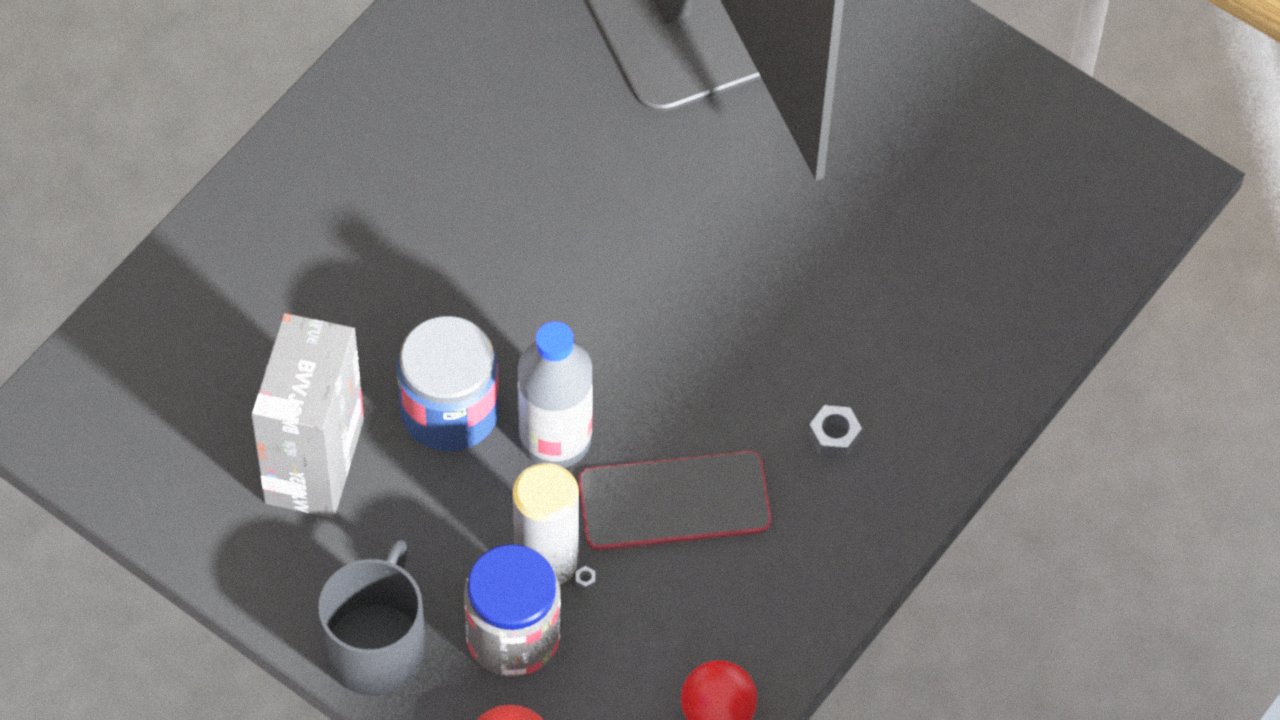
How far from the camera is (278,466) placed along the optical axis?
10.612 feet

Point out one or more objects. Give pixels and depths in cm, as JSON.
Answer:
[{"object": "nut", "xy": [585, 572], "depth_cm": 327.4}, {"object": "jar", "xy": [512, 610], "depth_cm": 314.6}]

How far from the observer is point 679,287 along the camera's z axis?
11.197ft

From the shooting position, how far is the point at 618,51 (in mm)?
3518

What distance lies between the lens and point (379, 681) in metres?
3.20

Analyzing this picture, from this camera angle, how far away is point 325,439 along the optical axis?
317.4cm

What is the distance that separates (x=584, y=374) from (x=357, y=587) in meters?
0.26

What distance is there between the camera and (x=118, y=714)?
4145mm

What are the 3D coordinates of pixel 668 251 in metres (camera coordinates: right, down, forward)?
(0.025, -0.096, 3.430)

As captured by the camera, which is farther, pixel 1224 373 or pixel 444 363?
pixel 1224 373

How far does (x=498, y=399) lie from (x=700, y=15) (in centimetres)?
44.4

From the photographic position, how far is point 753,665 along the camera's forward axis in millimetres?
3240

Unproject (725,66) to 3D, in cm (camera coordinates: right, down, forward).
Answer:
(7.7, -26.5, 351.2)

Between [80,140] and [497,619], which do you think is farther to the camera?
[80,140]

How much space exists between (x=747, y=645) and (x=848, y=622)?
0.09m

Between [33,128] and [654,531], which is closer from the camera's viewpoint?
[654,531]

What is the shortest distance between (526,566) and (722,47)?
59.9 cm

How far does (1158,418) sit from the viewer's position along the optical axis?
14.231ft
